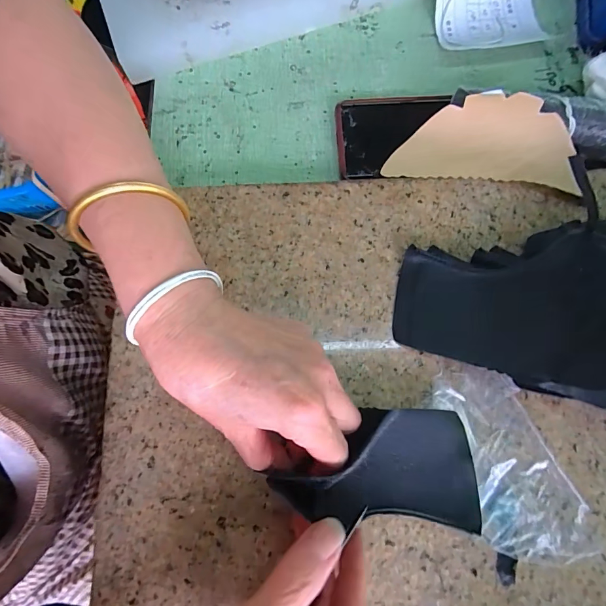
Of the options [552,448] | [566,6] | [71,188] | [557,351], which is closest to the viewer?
[71,188]

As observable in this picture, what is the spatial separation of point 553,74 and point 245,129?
275 mm

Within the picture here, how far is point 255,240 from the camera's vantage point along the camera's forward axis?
0.262 m

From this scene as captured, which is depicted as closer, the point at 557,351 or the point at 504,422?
the point at 557,351

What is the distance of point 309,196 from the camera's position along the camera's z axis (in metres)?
0.270

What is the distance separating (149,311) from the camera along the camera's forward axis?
0.547ft

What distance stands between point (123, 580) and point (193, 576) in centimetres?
4.0

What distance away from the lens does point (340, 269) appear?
256 mm

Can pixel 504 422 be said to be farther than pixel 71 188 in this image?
Yes

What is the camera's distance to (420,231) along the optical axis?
263 millimetres

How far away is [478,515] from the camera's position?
20.4 cm

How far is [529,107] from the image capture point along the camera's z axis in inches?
10.13

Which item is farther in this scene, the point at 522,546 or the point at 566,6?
the point at 566,6

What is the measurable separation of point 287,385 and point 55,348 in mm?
178

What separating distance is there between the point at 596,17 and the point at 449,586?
0.443m

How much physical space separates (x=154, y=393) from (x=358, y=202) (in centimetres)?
19.2

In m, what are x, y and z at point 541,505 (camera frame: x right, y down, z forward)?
(0.142, 0.121, 0.219)

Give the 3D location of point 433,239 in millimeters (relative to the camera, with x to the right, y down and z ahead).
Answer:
(93, -46, 262)

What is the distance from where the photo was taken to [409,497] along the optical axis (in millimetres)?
213

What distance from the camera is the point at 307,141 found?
1.012ft

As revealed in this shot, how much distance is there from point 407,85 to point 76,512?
1.482ft

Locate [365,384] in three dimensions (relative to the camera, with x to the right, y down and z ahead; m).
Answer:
(0.041, 0.053, 0.238)

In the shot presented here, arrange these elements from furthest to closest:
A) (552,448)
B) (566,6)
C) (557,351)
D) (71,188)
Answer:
(566,6) → (552,448) → (557,351) → (71,188)
